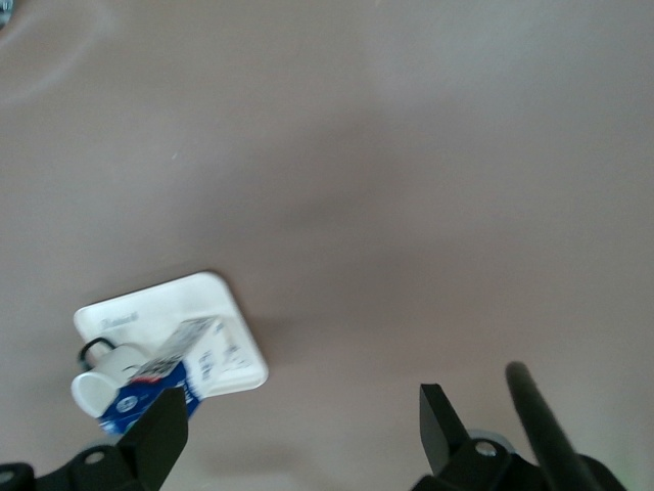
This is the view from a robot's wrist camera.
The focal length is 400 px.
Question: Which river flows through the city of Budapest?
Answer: The Danube.

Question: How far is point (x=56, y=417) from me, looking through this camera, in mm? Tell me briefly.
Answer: The range from the camera to point (x=56, y=417) is 818 millimeters.

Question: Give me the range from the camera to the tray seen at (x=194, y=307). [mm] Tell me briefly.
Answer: Along the camera's viewing axis, the tray seen at (x=194, y=307) is 633 millimeters out.

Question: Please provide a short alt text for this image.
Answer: Gripper above a surface with grouped items.

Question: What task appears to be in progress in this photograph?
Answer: Possibly a robotic pick-and-place task.

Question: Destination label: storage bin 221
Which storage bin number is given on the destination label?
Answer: The destination label gives storage bin number 221.

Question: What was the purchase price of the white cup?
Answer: The photo cannot show that.

